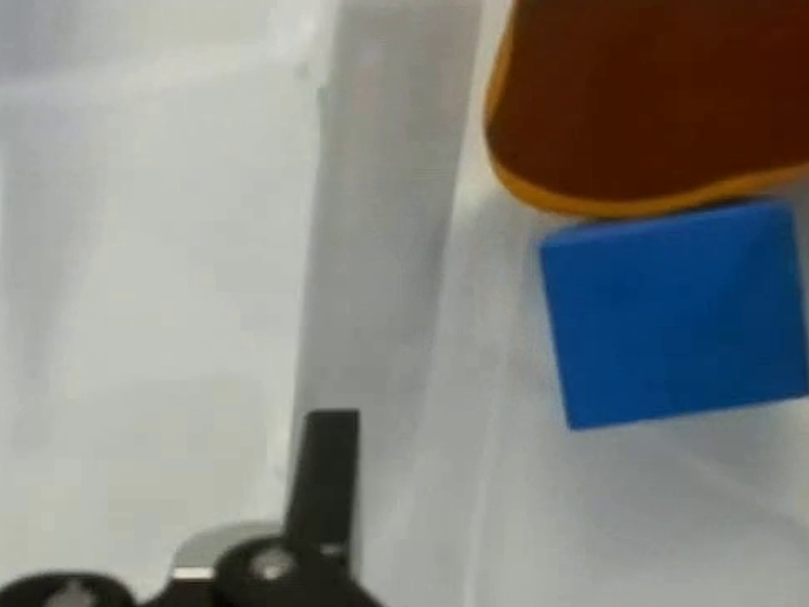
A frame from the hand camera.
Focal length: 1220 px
What's the blue block's width? Answer in a sentence.
The true width of the blue block is 3.7 centimeters.
depth from camera for the brown toy steak
Answer in a sentence.
The brown toy steak is at a depth of 17.2 centimeters.
